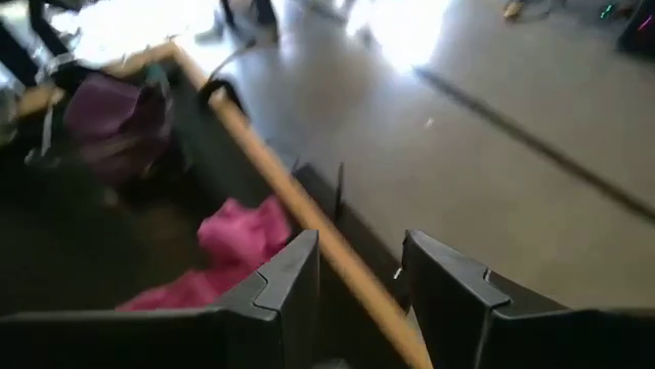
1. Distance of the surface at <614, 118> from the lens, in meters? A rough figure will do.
About 1.7 meters
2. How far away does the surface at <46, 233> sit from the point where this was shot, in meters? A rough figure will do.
About 0.5 meters
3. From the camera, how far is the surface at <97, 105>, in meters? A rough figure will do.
About 0.5 meters
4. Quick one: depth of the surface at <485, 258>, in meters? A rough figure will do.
About 1.3 meters
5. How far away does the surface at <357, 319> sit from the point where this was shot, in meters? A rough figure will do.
About 0.4 meters
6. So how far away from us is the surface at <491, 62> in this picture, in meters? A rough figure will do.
About 2.1 meters
